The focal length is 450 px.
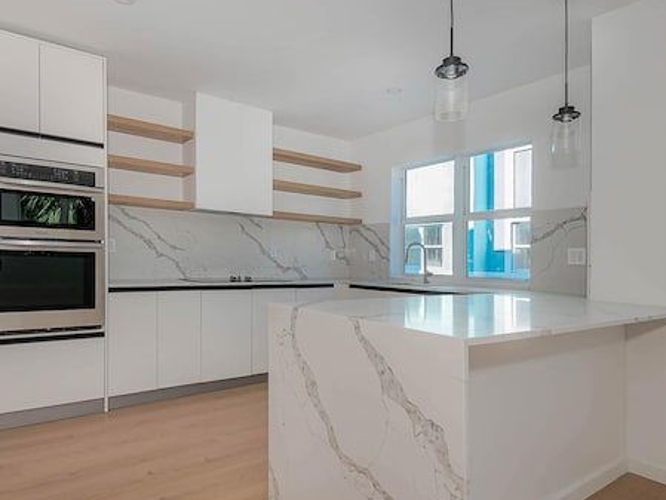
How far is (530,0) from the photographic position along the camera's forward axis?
2.42m

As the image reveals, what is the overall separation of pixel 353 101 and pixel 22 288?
112 inches

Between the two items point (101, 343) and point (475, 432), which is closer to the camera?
point (475, 432)

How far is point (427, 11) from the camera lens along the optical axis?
2470 millimetres

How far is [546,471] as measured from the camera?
1.89 m

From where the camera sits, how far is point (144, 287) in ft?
9.91

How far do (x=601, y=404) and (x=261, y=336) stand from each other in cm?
235

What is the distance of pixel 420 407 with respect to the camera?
1230 millimetres

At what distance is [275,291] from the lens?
3775mm

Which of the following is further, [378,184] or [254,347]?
[378,184]

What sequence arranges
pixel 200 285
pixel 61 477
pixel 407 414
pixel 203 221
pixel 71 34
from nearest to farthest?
pixel 407 414 → pixel 61 477 → pixel 71 34 → pixel 200 285 → pixel 203 221

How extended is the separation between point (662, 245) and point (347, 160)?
10.5 ft

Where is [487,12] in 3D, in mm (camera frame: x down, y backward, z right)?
(-1256, -2513, 801)

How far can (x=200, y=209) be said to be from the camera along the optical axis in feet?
12.0

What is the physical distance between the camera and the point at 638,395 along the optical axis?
2.40m

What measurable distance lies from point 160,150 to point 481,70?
2544 mm

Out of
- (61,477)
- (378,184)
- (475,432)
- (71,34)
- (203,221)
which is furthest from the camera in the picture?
(378,184)

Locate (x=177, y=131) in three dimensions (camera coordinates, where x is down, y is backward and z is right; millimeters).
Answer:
(-945, -3473, -1251)

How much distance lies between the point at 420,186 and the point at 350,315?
3247 mm

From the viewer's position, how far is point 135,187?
3.55 meters

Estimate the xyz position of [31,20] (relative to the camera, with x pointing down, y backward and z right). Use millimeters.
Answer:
(-1317, -2420, -1727)

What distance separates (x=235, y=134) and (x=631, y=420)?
10.7 feet

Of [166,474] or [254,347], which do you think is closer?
[166,474]
